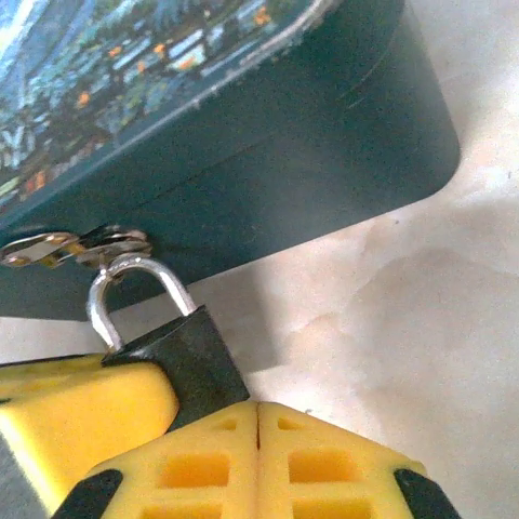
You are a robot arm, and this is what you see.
The gripper's remaining advance to be level with the shiny metal hasp at (47,249) is 17 mm.
Right now, the small dark-bodied padlock at (183,362) is 26 mm from the gripper tips.
The planar move that aligns the end effector with the painted tin at (318,130) is 11 mm right and 61 mm up.
The painted tin at (318,130) lies ahead of the gripper tips, along the gripper axis, by 7 mm.
In the end effector frame, the vertical misalignment between the approach axis and the shiny metal hasp at (47,249) is 35 mm up.
